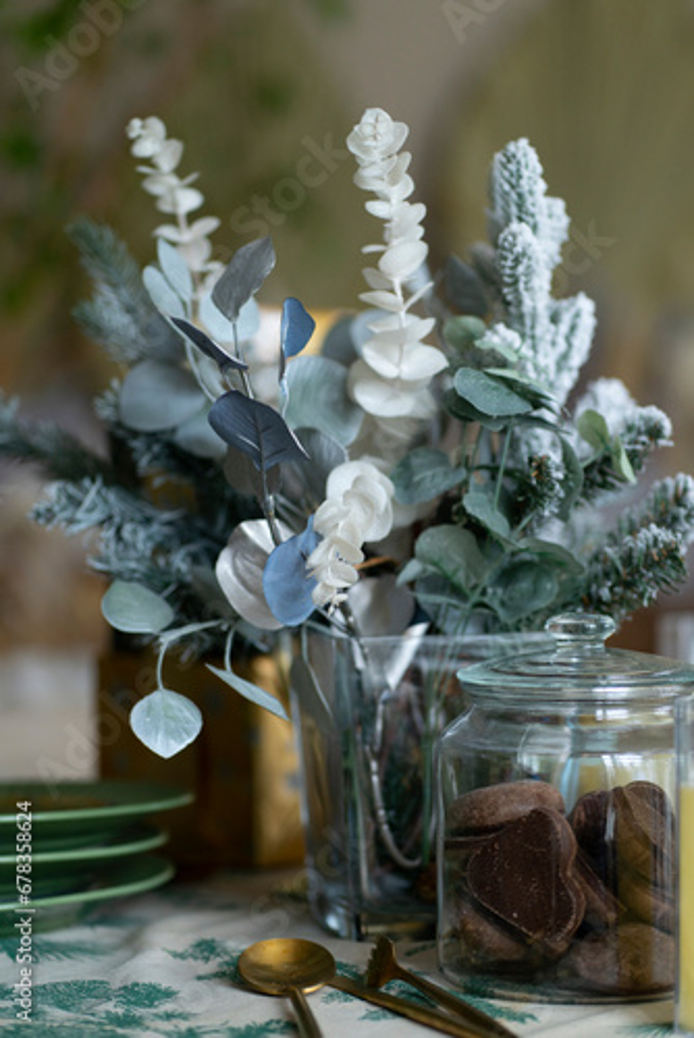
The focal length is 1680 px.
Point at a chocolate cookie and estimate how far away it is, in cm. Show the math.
Position in the image: (530, 879)
Opposite edges: (514, 823), (553, 955)
Size in pixels = sqrt((553 - 514)^2 + (955 - 823)^2) = 138 px
Actual size ≈ 7.0 cm
Distance = focal length * actual size / size in pixels = 1680 * 7.0 / 138 = 85.2 cm
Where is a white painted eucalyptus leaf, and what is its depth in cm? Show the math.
Position in the image: (248, 571)
Opposite edges: (246, 522), (256, 625)
Size in pixels = sqrt((256 - 246)^2 + (625 - 522)^2) = 103 px
Actual size ≈ 5.8 cm
Distance = focal length * actual size / size in pixels = 1680 * 5.8 / 103 = 94.6 cm
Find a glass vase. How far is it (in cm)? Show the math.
Position in the image: (375, 771)
Opposite edges: (362, 937), (387, 638)
Size in pixels = sqrt((387 - 362)^2 + (937 - 638)^2) = 300 px
Actual size ≈ 17.9 cm
Distance = focal length * actual size / size in pixels = 1680 * 17.9 / 300 = 100.2 cm
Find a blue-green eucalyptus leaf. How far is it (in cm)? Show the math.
Position in the image: (291, 578)
Opposite edges: (285, 625), (310, 515)
Size in pixels = sqrt((310 - 285)^2 + (625 - 515)^2) = 113 px
Actual size ≈ 6.0 cm
Distance = focal length * actual size / size in pixels = 1680 * 6.0 / 113 = 89.2 cm
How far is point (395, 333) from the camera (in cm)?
95.5
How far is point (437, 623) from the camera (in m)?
1.009
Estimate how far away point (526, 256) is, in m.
0.972
